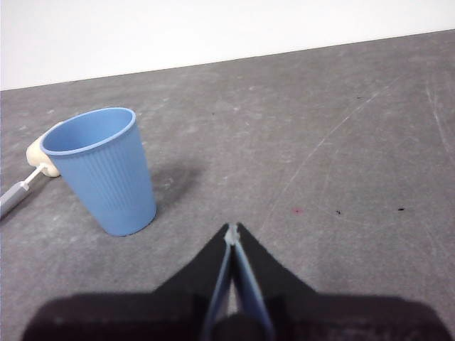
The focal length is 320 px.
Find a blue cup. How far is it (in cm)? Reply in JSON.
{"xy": [95, 149], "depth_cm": 25.1}
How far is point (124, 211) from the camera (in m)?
0.296
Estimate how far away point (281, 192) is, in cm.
32.6
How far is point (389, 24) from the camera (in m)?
0.639
